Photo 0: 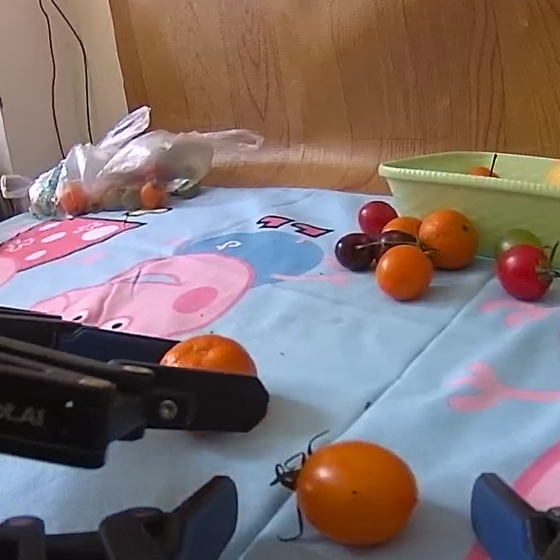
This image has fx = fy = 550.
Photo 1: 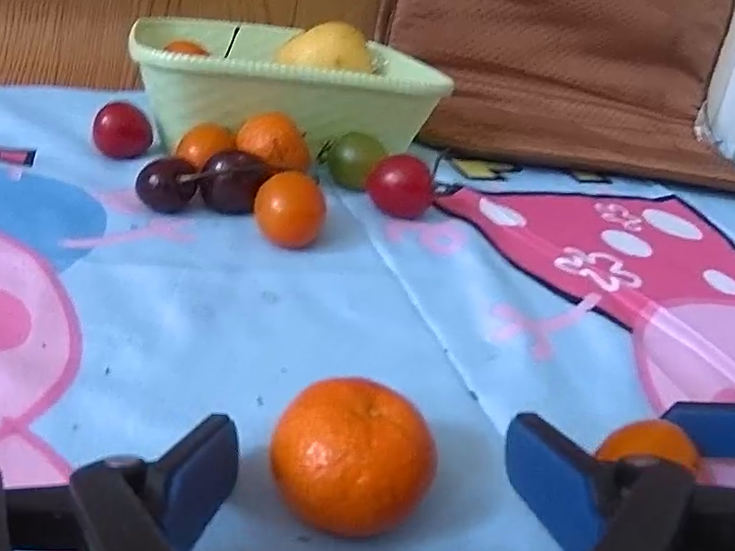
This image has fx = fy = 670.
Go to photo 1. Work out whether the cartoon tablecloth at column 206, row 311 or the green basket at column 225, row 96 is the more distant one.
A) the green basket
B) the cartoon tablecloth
A
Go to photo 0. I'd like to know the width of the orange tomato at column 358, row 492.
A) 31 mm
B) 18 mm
A
